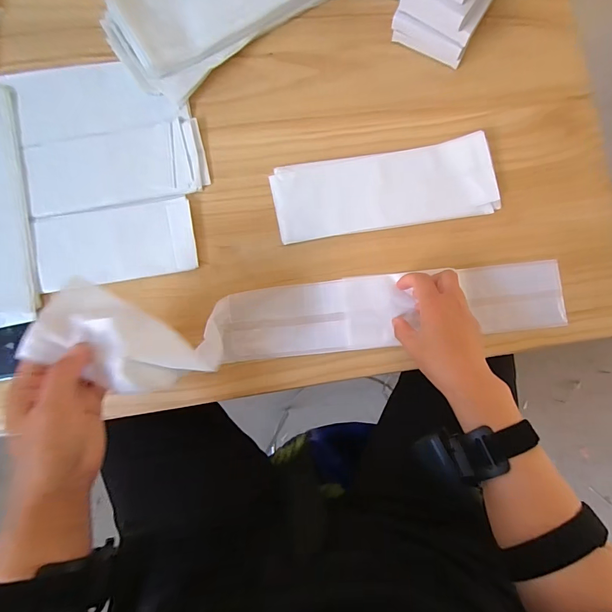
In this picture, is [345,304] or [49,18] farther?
[49,18]

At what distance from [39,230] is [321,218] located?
12.01 inches

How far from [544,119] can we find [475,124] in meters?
0.079

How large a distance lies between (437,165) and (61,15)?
48.4 cm

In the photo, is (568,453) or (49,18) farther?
(568,453)

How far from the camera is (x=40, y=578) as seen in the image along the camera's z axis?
0.907 feet

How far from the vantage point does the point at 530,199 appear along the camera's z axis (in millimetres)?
395

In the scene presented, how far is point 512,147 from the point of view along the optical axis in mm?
403

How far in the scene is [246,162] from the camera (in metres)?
0.441

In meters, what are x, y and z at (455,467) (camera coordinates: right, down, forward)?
(0.132, 0.140, 0.312)

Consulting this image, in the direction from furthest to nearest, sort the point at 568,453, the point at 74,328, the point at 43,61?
1. the point at 568,453
2. the point at 43,61
3. the point at 74,328

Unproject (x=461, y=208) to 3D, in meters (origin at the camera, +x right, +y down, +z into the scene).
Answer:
(0.182, -0.113, 0.404)

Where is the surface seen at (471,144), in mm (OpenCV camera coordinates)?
(190, -185, 394)

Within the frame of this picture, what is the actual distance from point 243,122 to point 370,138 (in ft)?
0.501

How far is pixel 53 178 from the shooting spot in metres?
0.441

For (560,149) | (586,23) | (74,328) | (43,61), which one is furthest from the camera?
(586,23)

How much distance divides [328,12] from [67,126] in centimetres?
33.0

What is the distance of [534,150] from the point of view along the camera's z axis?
15.60 inches

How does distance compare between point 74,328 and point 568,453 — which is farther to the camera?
point 568,453

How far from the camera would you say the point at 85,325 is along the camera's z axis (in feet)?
1.068

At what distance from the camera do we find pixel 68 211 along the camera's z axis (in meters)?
0.443

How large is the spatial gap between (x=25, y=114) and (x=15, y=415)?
350 mm

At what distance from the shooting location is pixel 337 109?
450 millimetres
